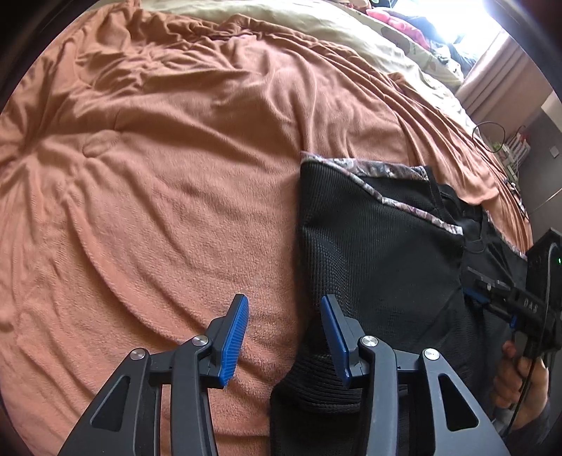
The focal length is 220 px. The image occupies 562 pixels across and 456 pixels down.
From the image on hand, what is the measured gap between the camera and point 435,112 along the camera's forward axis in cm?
33.3

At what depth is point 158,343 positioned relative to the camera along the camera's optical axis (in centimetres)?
10.8

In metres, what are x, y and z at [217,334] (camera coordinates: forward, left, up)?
(0.080, 0.027, -0.038)

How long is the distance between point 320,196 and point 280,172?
0.145 feet

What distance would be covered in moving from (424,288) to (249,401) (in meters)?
0.17

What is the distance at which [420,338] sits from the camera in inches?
5.78

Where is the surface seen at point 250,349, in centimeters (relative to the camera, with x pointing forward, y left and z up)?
(12.3, 2.0, -6.7)

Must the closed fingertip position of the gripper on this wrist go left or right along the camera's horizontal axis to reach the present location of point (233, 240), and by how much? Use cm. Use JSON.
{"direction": "left", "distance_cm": 3.5}

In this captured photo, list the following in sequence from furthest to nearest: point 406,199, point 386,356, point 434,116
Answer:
point 434,116 → point 406,199 → point 386,356

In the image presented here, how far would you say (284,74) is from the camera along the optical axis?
0.23m

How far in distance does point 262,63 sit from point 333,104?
125mm

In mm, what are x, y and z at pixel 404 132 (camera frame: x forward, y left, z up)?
(249, -181, 162)

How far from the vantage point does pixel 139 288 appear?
0.12 meters

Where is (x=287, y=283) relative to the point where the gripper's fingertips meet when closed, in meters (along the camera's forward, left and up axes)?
(0.019, -0.004, 0.006)

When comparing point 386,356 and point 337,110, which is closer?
point 386,356

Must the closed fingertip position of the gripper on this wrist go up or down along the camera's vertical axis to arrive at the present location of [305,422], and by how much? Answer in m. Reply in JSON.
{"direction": "down", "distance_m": 0.065}

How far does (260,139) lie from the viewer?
19.5 centimetres

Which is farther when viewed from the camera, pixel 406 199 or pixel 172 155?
pixel 406 199

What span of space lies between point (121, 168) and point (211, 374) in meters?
0.19

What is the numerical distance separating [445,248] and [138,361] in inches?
11.12

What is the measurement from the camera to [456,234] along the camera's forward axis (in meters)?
0.21

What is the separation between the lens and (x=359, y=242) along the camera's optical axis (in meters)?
0.17

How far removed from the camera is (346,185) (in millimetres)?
186

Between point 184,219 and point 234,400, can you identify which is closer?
point 234,400

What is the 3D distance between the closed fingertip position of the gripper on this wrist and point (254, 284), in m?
0.02

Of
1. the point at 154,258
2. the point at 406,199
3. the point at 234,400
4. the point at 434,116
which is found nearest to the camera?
the point at 234,400

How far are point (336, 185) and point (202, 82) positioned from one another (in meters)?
0.20
